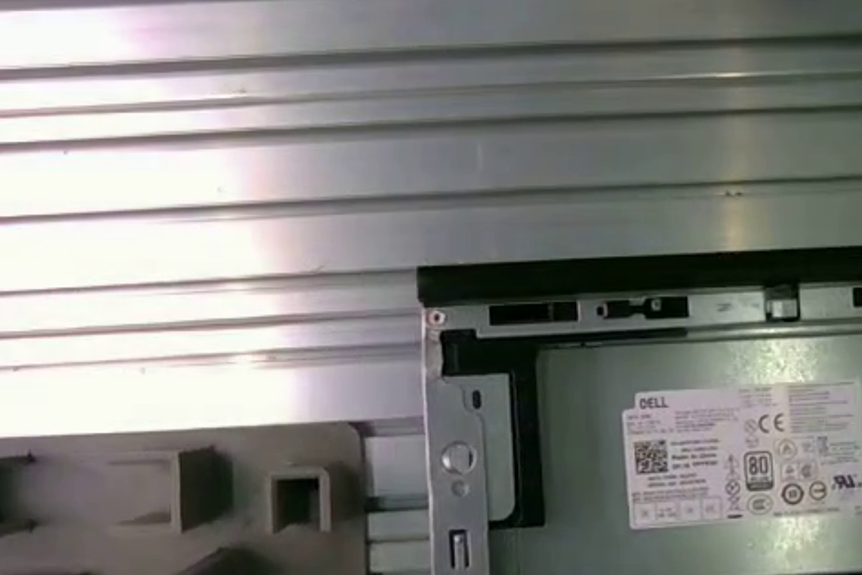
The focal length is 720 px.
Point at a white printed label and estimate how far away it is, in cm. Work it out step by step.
Position in the image: (715, 455)
Endpoints: (741, 387), (750, 516)
Span in the image = √((750 − 741)² + (516 − 387)²) = 129 px
Actual span ≈ 4.1 cm
Distance = focal length × actual span / span in the image = 720 × 4.1 / 129 = 22.9 cm
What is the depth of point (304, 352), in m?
0.380
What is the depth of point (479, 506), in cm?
21.1
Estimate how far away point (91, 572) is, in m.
0.367
